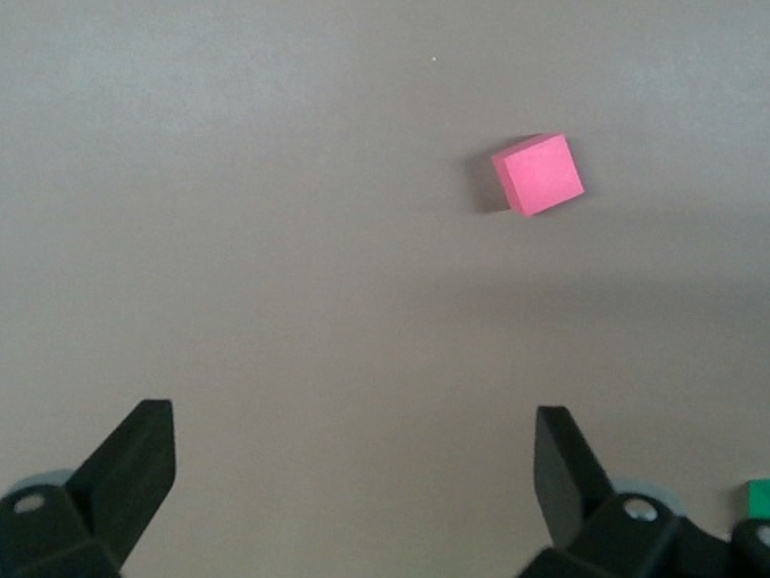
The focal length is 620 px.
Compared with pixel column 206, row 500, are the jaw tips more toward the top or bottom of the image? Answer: top
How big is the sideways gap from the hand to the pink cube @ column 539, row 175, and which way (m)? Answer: right: 0.143
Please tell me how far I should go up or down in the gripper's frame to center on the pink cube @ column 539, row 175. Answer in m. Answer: up: 0.056
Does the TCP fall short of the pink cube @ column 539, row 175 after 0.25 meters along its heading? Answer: yep
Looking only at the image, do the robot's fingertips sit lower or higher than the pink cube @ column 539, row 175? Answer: lower
